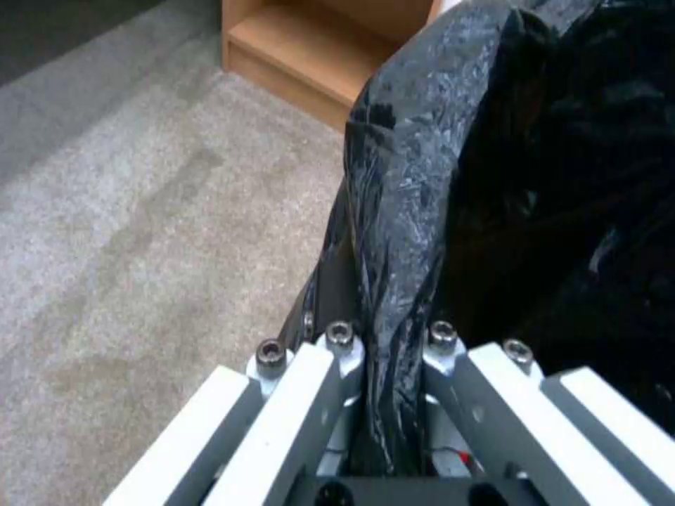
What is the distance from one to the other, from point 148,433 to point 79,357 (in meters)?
0.105

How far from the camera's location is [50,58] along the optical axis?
621 mm

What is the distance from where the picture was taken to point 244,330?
1.456ft

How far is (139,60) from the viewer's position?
0.686 meters

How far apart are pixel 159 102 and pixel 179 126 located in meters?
0.066

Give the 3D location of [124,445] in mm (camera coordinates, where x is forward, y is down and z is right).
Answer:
(345, 147, -215)

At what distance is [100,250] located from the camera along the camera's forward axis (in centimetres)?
44.8

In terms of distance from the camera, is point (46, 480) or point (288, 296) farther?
point (288, 296)

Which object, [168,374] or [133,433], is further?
[168,374]

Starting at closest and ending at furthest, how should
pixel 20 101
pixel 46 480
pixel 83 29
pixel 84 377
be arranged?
1. pixel 46 480
2. pixel 84 377
3. pixel 20 101
4. pixel 83 29

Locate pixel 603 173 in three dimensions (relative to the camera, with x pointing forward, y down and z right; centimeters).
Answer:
(16.8, -2.9, 13.2)

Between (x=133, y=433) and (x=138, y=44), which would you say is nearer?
(x=133, y=433)

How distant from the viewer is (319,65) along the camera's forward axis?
71.2 cm

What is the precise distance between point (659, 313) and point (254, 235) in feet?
1.508

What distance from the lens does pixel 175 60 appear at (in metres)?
0.714

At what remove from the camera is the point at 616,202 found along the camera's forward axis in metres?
0.174

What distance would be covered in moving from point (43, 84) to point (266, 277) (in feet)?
1.565

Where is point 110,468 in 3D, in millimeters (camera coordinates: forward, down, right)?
(333, 159, -221)

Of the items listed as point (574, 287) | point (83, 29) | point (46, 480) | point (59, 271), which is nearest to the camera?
point (574, 287)

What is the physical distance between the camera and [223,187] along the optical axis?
56.2 centimetres

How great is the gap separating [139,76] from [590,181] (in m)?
0.738

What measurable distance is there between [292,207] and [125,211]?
245 millimetres

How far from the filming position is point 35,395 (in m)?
0.348
